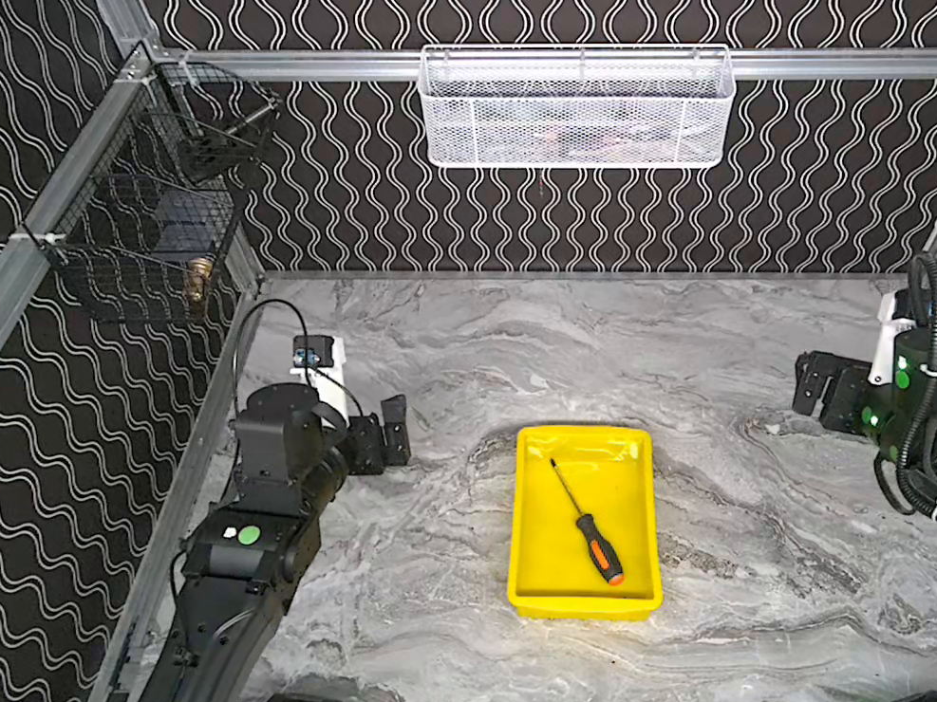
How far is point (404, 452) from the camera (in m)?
0.709
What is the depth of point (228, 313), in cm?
121.6
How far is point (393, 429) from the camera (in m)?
0.701
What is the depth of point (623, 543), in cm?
92.3
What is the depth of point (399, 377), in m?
1.101
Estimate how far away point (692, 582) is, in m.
0.895
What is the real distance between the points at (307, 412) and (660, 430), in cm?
59.3
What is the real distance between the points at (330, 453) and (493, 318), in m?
0.554
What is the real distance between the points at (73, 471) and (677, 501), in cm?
73.8
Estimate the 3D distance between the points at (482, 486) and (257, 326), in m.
0.487
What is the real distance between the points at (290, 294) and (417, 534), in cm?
51.6
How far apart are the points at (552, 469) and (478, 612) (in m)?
0.212
